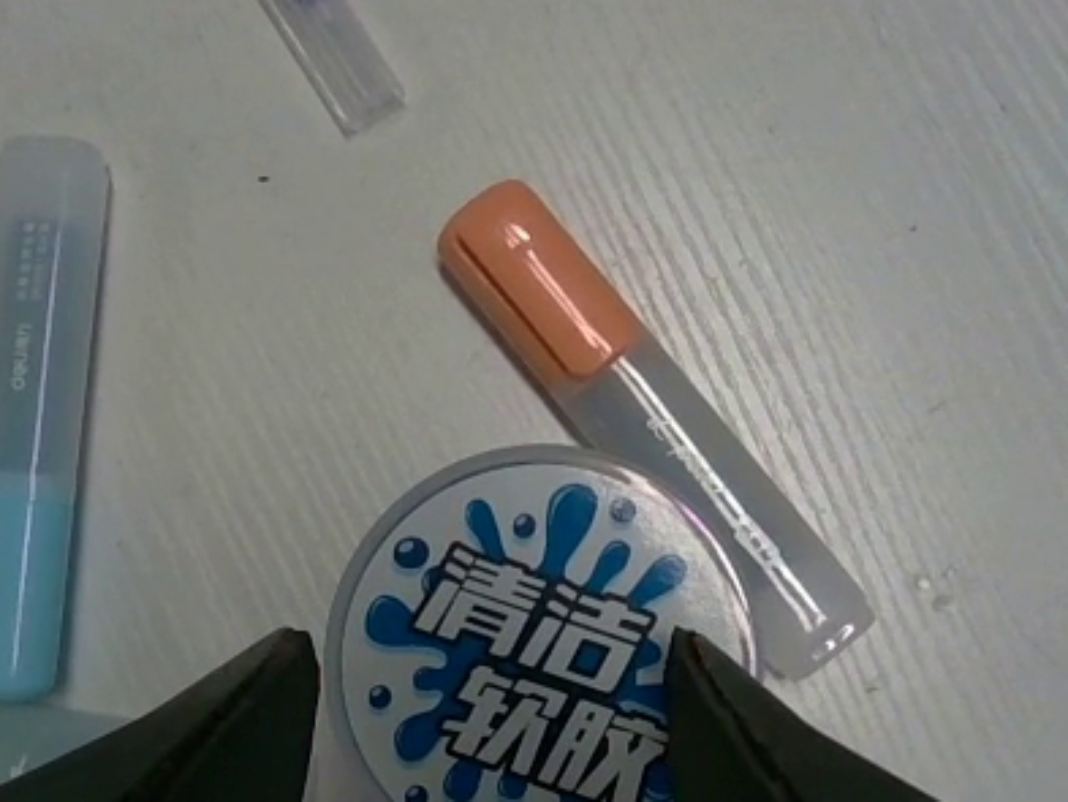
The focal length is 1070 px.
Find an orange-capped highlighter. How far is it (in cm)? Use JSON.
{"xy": [626, 401], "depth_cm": 21.3}
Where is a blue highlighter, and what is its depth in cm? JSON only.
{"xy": [4, 594], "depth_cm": 21.2}
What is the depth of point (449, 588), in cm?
15.4
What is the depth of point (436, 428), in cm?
22.7
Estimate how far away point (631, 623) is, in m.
0.15
